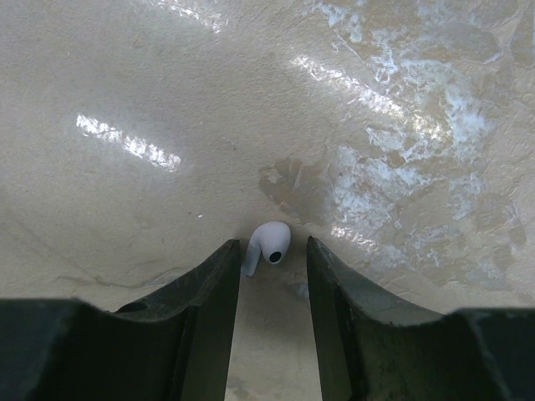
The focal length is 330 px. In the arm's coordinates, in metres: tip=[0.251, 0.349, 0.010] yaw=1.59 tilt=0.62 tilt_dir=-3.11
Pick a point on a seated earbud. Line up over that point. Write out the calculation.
Seated earbud: pixel (270, 238)
Where the gripper would land: (271, 245)
Offset right in the picture ≈ 0.000 m
Offset up in the picture ≈ 0.005 m
Picture right, in the arm's axes = (cos(yaw), sin(yaw)) = (cos(1.59), sin(1.59)) = (-0.019, 1.000)
Picture up, in the arm's axes = (-sin(yaw), cos(yaw)) = (-1.000, -0.019)
Move = offset right · picture right + offset up · picture up = 0.000 · (-0.019, 1.000) + 0.005 · (-1.000, -0.019) = (-0.005, 0.000) m
New position = tip + move = (0.251, 0.349) + (-0.005, 0.000) = (0.246, 0.349) m
Distance to move = √((-0.005)² + 0.000²) = 0.005 m
Lined up already (within 0.02 m)? 0.005 < 0.02, so yes
